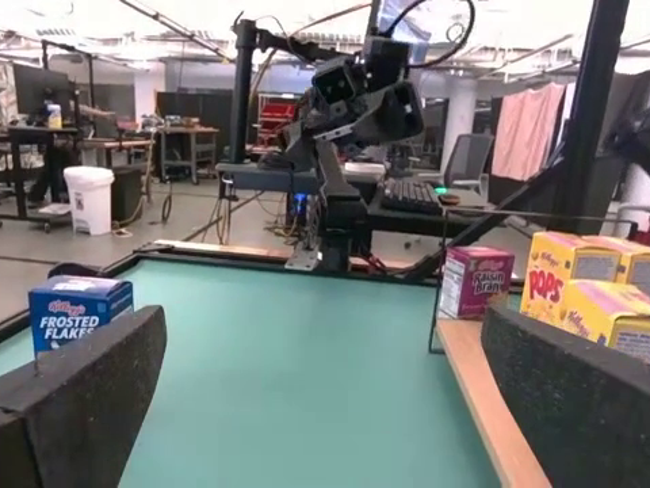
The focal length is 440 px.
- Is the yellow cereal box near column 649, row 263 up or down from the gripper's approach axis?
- Down
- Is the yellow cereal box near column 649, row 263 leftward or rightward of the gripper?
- Right
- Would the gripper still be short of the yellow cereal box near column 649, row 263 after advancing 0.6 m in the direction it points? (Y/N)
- N
